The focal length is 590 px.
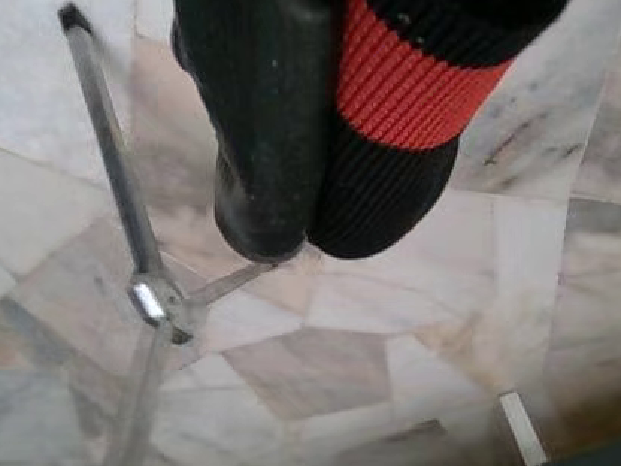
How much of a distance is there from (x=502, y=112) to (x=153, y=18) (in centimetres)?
45.5

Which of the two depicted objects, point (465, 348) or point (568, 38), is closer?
point (568, 38)

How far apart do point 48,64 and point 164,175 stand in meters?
0.193

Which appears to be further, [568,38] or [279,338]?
[279,338]

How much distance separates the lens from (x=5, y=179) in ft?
2.612

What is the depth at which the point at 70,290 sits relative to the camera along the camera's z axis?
913mm

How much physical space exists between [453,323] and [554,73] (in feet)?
1.445

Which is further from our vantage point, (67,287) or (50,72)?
(67,287)

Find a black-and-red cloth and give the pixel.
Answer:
(421, 58)

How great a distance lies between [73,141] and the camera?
2.523 ft

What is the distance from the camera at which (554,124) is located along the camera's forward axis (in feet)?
2.686

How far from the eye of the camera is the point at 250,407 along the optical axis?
1.104m

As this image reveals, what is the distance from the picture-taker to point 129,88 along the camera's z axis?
2.383 feet

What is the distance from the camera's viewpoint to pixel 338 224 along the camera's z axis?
81mm

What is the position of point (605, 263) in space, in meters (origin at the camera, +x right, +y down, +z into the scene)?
(0.480, 0.050, 0.973)

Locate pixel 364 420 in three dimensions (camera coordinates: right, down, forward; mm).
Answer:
(107, 368, 1159)

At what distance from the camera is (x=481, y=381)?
1.119 m

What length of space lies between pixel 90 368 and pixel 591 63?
0.896m
